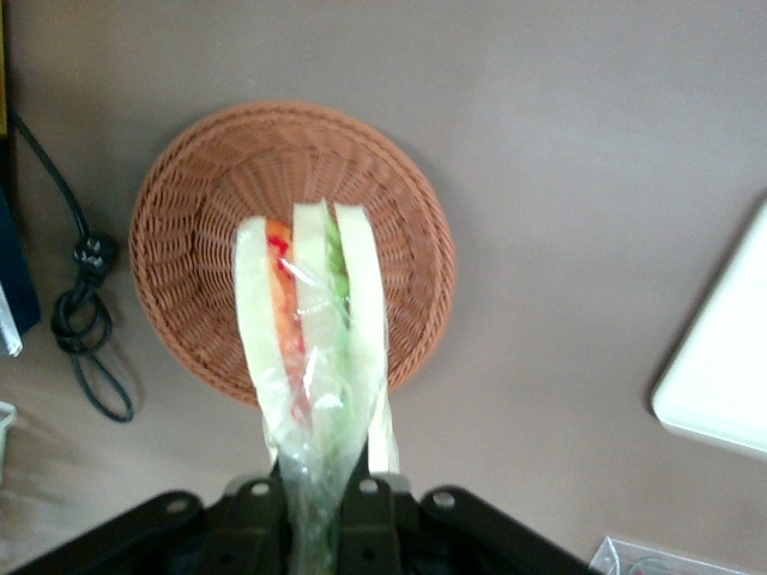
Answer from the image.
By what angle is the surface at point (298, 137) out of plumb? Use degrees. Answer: 35 degrees
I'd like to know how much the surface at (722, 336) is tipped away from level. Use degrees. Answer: 2 degrees
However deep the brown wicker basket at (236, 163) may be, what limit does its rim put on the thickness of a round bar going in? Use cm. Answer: 26.4 centimetres
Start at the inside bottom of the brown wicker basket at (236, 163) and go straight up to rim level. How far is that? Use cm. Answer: 4.3 centimetres
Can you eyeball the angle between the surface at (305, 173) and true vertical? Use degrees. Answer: 88 degrees
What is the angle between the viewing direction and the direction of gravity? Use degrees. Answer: 19 degrees
